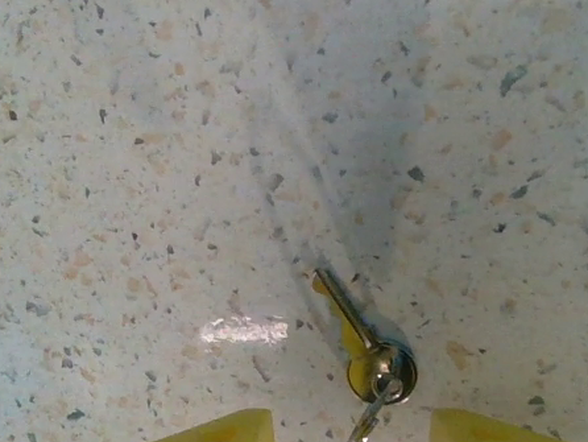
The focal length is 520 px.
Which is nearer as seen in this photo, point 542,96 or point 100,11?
point 542,96

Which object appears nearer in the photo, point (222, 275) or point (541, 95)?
point (541, 95)

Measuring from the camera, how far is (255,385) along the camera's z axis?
0.111 m

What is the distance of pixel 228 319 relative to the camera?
10.9 centimetres

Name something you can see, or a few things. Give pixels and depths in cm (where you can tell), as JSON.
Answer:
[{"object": "small ring", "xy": [392, 374]}, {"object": "key", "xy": [348, 323], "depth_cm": 9.9}]

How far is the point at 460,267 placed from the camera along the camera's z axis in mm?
89

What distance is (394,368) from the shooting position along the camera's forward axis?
9.7cm

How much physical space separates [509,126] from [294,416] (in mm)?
73

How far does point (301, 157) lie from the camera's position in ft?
0.311

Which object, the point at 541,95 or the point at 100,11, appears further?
the point at 100,11

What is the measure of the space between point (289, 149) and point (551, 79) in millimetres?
45

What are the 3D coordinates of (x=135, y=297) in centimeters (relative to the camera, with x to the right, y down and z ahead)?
(-3.4, 1.7, 11.5)

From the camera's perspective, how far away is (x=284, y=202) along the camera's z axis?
98 mm

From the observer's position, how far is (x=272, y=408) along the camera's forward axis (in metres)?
0.111

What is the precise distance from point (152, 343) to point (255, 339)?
0.025 metres

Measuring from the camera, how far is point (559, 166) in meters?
0.080

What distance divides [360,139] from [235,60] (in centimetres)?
2.7

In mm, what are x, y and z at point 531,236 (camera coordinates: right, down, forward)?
(40, 3, 84)
